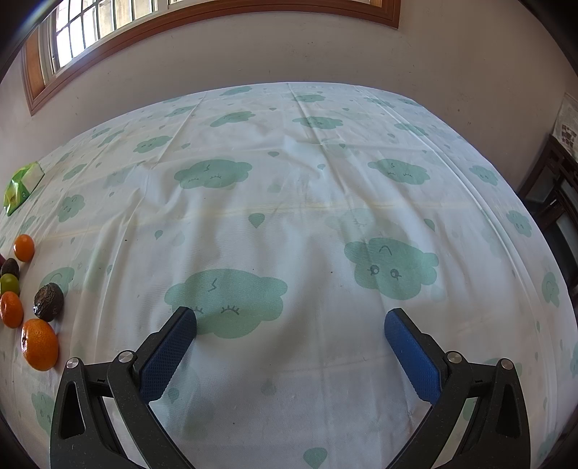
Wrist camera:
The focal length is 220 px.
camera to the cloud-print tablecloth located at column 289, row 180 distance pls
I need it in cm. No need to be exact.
Measured from the camera, the cloud-print tablecloth located at column 289, row 180 is 18 centimeters away.
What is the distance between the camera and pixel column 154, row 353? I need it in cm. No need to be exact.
Pixel column 154, row 353 sits 6 centimeters from the camera.
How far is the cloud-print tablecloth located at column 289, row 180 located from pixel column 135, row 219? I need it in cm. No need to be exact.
The cloud-print tablecloth located at column 289, row 180 and pixel column 135, row 219 sit about 14 centimeters from each other.
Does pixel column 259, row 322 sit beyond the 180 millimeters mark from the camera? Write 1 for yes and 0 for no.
0
